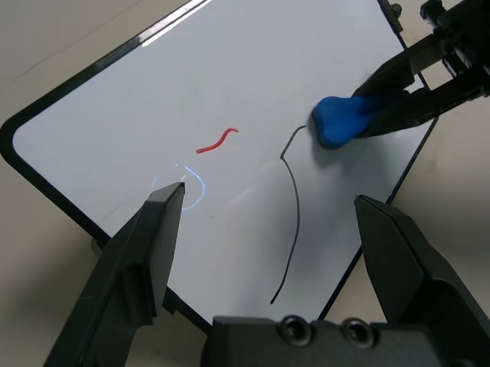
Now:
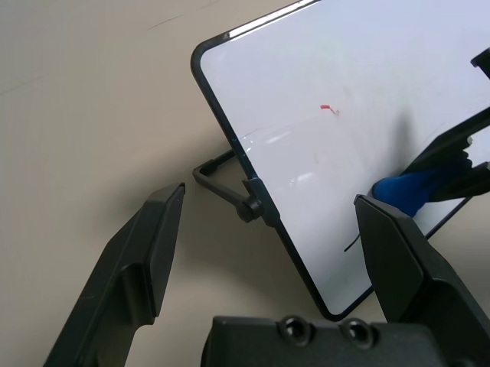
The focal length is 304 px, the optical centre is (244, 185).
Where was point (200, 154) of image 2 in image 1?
hidden
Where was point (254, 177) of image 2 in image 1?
hidden
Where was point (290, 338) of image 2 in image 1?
on the gripper
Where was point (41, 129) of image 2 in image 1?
out of view
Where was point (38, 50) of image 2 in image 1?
out of view
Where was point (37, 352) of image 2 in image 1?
out of view
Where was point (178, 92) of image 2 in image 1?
hidden
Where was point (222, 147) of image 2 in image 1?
hidden
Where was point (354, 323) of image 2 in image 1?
on the gripper
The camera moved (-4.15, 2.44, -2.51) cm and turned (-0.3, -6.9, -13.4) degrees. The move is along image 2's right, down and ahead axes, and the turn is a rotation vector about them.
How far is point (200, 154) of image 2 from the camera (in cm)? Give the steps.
In image 1: hidden, so can't triangulate
Depth by eye ≈ 30.2 cm
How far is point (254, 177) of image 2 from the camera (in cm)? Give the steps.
In image 1: hidden, so can't triangulate
Depth by eye ≈ 18.2 cm
